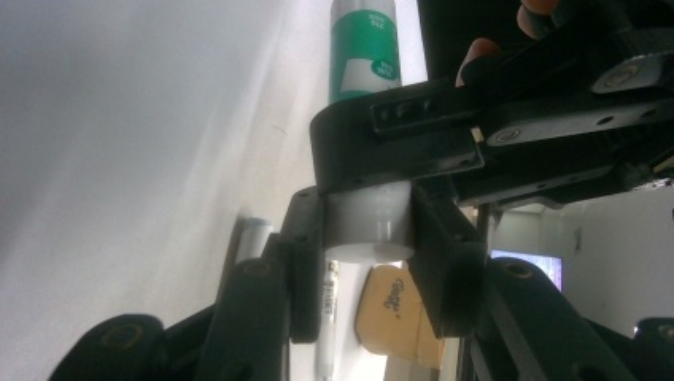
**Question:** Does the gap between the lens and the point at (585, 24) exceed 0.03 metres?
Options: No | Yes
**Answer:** Yes

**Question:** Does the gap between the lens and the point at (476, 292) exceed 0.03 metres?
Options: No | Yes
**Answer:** Yes

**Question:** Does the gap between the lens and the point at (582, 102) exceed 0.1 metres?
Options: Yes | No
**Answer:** No

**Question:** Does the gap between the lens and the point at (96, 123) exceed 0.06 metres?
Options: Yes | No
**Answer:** Yes

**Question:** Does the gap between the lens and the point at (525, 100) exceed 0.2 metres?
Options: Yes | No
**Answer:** No

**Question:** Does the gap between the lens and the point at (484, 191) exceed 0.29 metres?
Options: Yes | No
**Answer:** No

